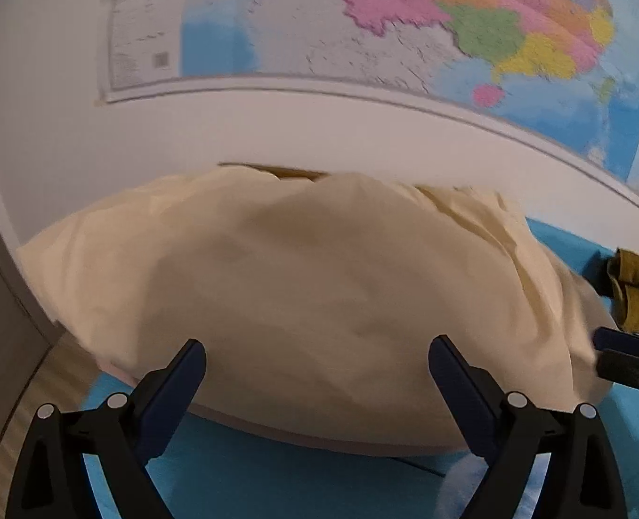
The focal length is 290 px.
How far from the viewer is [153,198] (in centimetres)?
22.2

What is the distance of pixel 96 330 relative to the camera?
0.132 metres

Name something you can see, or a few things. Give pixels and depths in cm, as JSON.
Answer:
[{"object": "large cream-yellow cloth", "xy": [315, 290], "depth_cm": 15.3}, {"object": "blue bed sheet", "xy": [268, 478], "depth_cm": 12.9}, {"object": "wall map", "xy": [409, 31], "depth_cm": 21.0}]

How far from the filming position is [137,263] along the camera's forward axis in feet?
0.545

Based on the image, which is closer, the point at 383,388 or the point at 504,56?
the point at 383,388

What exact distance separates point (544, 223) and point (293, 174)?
33.7 centimetres

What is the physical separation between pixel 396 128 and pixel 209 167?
238 millimetres

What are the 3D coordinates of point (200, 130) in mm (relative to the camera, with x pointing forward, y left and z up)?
(318, 149, 162)

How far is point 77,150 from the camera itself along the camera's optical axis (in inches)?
13.97

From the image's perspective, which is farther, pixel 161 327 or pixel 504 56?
pixel 504 56

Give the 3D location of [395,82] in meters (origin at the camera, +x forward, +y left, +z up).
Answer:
(0.250, -0.078, 0.181)

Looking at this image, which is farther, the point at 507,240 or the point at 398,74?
the point at 398,74

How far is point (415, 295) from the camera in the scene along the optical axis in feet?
0.489

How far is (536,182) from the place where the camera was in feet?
0.903

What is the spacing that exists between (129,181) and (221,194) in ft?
0.941

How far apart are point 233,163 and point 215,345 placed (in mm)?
273

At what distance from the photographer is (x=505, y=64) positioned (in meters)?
0.204

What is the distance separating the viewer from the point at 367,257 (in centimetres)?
17.2
